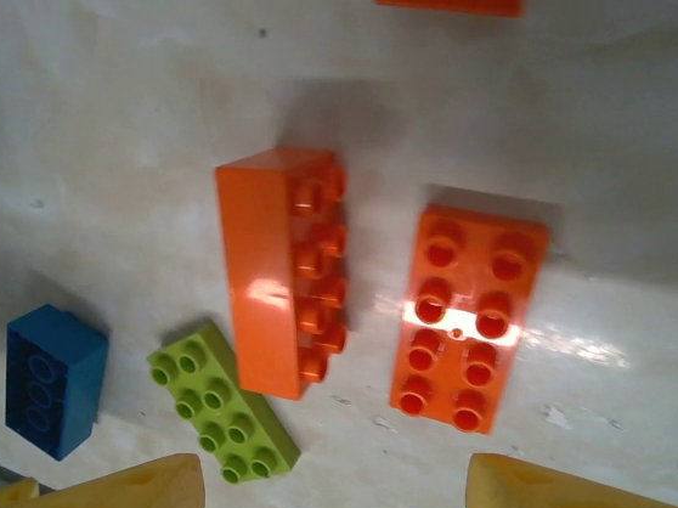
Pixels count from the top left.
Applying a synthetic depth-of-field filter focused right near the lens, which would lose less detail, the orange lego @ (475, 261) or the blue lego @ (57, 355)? the orange lego
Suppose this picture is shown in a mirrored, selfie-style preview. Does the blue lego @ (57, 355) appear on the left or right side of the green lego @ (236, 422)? right
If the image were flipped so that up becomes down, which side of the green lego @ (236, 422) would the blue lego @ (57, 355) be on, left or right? left
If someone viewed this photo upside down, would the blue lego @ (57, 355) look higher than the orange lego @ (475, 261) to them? yes
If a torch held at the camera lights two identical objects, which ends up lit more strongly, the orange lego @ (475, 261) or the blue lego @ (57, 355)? the orange lego
